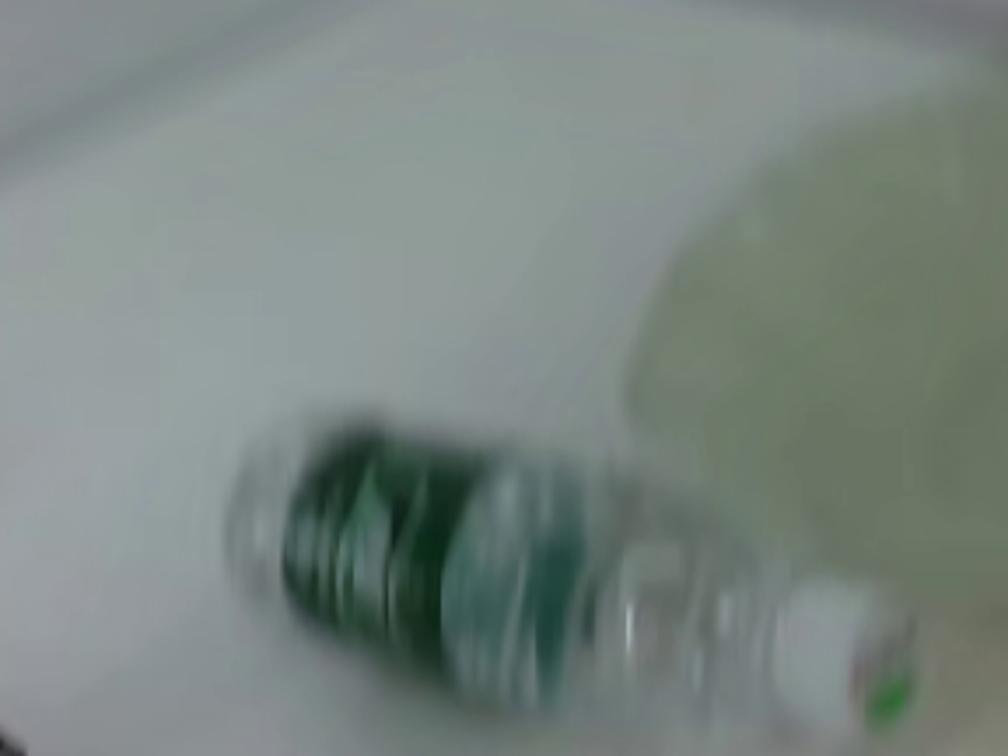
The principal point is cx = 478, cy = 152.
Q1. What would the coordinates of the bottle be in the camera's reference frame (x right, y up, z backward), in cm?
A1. (1.3, -9.4, -46.0)

